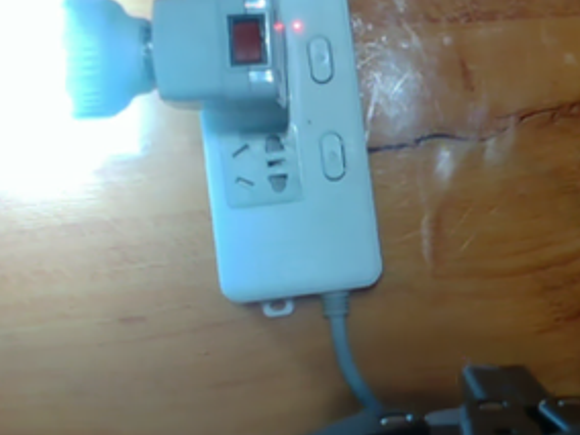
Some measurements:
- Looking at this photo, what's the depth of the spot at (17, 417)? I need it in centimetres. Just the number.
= 43.3
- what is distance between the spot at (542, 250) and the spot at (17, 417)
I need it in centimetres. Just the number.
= 25.1
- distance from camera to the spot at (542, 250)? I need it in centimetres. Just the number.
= 42.0
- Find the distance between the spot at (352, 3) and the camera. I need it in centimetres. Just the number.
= 42.5
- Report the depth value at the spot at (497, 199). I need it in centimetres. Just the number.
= 42.1
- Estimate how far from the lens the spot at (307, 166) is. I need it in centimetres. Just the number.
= 39.8
